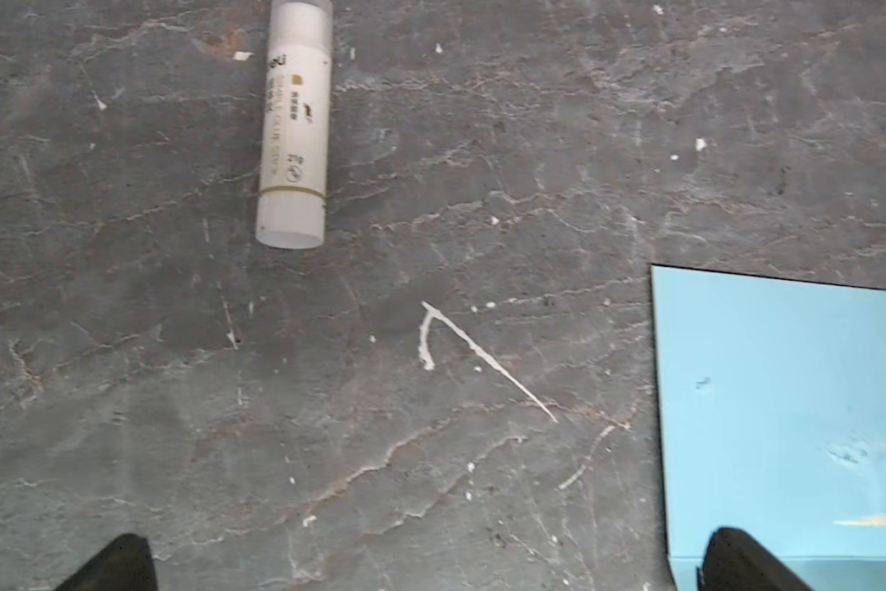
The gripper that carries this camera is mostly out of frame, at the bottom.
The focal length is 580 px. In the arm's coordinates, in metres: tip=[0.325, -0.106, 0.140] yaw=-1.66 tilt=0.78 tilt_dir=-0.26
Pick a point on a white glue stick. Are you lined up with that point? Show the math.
White glue stick: at (294, 117)
Where the gripper would land if lowered vertically: (369, 495)
Gap right in the image ≈ -0.033 m
Gap up in the image ≈ 0.128 m
Image right, in the arm's axes = (cos(yaw), sin(yaw)) = (cos(-1.66), sin(-1.66)) = (-0.089, -0.996)
Image up, in the arm's axes = (-sin(yaw), cos(yaw)) = (0.996, -0.089)
Move = gap right × image right + gap up × image up = -0.033 × (-0.089, -0.996) + 0.128 × (0.996, -0.089) = (0.130, 0.021) m
New position = tip + move = (0.325, -0.106) + (0.130, 0.021) = (0.455, -0.085) m
Length of the move = √(0.130² + 0.021²) = 0.132 m
Lined up (within 0.02 m)? 0.132 ≥ 0.02, so no
